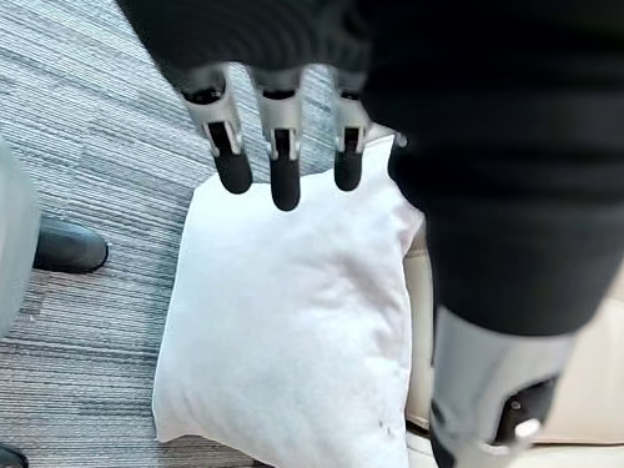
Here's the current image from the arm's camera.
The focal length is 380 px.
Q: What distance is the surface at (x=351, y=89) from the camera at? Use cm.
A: ~11.1 cm.
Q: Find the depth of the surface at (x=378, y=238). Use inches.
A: ~14.9 in.
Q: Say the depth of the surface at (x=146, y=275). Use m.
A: ~0.564 m.
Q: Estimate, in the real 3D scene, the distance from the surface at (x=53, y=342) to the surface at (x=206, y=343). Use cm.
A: ~22.0 cm.
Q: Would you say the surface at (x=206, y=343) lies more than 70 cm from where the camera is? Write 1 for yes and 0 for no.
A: 0
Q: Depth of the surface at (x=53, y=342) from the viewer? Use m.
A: ~0.498 m.
